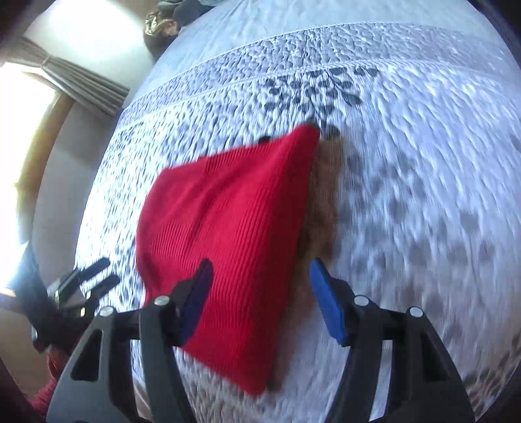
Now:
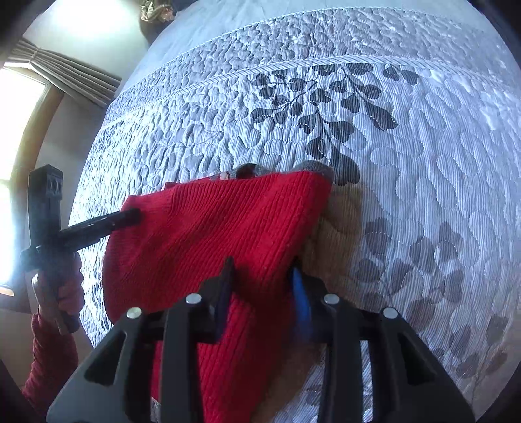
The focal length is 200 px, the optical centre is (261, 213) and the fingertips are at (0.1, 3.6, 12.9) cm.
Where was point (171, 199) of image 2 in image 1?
[205, 166]
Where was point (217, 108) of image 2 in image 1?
[236, 104]
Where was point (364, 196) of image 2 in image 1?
[344, 145]
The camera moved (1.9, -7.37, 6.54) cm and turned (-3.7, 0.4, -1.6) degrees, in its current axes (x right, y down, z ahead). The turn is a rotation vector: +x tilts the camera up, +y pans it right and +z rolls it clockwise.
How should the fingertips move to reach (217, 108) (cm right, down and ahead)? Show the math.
In image 1: (236, 104)
Lens distortion: too large to triangulate
Depth: about 23.2 cm
Right of the camera: about -5.7 cm
Down from the camera: about -13.8 cm
Offset = (right, down, depth) - fingertips = (-5.7, -13.8, 23.2) - (0.1, 3.6, 12.9) = (-5.8, -17.4, 10.3) cm
Between the fingers? no
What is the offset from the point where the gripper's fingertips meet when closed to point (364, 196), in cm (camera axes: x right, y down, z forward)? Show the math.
In image 1: (344, 145)
Lens distortion: too large to triangulate
Depth: about 12.5 cm
Right of the camera: about 7.2 cm
Down from the camera: about -1.2 cm
Offset = (right, down, depth) - fingertips = (7.2, -1.2, 12.5) - (0.1, 3.6, 12.9) = (7.1, -4.8, -0.4) cm
Between the fingers? no
